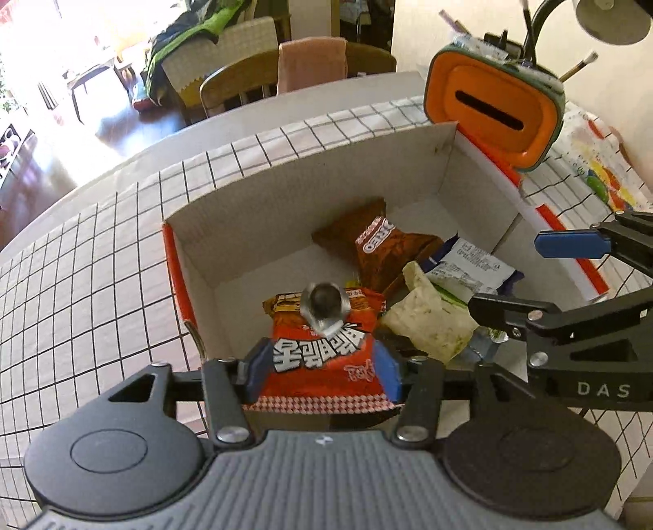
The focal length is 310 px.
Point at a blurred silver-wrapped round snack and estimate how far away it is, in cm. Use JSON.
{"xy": [325, 306], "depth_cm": 20.0}
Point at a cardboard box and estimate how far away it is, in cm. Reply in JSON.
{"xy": [310, 196], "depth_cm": 25.1}
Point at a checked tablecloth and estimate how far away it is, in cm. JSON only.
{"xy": [102, 285], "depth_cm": 29.3}
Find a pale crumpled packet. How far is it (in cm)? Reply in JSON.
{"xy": [429, 318], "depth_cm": 20.7}
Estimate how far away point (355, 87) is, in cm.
47.5
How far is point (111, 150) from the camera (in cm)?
177.5
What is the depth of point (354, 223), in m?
0.267
